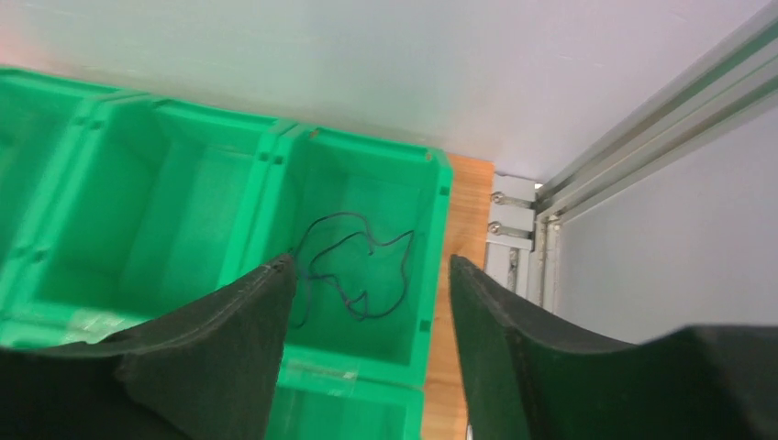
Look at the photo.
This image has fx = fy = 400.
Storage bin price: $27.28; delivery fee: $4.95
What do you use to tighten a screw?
A screwdriver

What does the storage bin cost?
The storage bin costs $27.28.

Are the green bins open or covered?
The green bins are open at the top.

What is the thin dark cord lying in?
A green bin

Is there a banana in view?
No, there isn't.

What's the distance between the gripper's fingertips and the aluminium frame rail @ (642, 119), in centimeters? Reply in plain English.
The gap from the gripper tips to the aluminium frame rail @ (642, 119) is around 21.9 cm.

